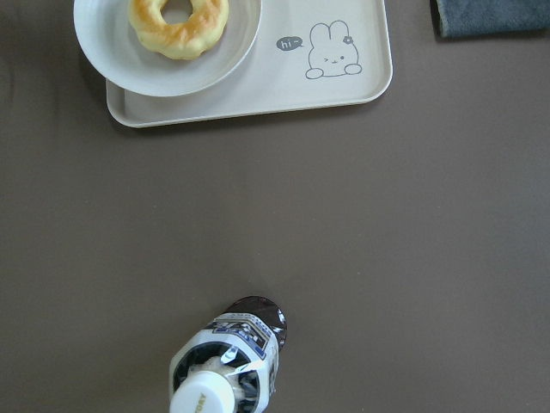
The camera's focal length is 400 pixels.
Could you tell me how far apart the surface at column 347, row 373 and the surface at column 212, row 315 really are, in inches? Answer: About 5.8 inches apart.
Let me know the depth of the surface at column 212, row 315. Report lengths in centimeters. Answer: It's roughly 41.1 centimeters from the lens.
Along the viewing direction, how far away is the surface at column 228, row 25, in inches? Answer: The camera is 17.2 inches from the surface at column 228, row 25.
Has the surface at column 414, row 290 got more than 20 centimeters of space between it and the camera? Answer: yes
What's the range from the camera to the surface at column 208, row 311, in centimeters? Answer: Approximately 41.1 centimeters.
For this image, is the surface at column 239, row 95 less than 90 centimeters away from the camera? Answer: yes
